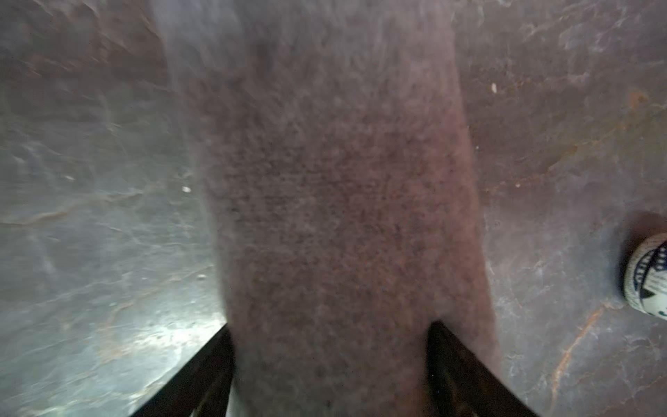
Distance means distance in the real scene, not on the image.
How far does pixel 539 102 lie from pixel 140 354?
0.291 metres

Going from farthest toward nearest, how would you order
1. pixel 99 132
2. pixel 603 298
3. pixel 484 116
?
pixel 603 298 > pixel 484 116 > pixel 99 132

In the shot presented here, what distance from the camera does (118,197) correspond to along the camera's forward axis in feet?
0.395

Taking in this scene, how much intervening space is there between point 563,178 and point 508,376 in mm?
141

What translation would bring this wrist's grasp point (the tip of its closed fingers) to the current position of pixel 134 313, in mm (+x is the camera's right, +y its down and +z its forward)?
(-104, 3, 28)

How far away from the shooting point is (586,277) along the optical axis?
180mm

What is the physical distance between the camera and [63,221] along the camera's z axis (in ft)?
0.382

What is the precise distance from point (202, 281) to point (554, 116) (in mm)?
257

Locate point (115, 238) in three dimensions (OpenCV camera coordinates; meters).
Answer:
(-0.111, 0.016, 0.121)

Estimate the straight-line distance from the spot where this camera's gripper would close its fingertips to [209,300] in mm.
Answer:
76

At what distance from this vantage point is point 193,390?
66mm

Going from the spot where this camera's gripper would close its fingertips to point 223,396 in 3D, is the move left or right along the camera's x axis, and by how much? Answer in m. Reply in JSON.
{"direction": "left", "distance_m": 0.038}

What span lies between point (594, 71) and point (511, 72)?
0.244ft

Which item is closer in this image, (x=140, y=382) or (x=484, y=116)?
(x=140, y=382)

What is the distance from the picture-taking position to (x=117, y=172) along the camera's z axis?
0.120 m

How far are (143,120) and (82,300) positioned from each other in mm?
91

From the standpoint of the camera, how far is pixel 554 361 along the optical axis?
0.579 feet

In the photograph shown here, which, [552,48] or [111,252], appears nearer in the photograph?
[111,252]

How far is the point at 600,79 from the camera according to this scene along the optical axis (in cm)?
17.6

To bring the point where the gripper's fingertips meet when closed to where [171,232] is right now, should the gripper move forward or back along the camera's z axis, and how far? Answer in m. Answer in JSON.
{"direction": "forward", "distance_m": 0.030}

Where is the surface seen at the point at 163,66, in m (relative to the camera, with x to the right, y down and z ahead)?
(-0.087, -0.067, 0.122)

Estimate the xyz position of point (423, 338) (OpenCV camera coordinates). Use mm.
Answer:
(42, 55, 103)

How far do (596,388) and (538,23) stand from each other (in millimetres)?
263

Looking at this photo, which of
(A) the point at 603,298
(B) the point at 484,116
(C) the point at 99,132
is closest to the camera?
(C) the point at 99,132

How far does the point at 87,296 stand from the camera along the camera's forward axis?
119 mm

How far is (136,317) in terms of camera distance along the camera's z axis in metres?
0.123

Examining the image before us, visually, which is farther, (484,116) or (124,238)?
(484,116)
